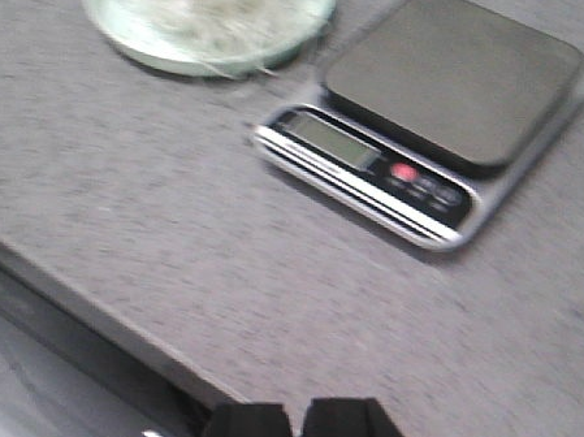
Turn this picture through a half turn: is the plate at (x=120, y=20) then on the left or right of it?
right
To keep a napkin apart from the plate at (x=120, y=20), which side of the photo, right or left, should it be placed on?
right
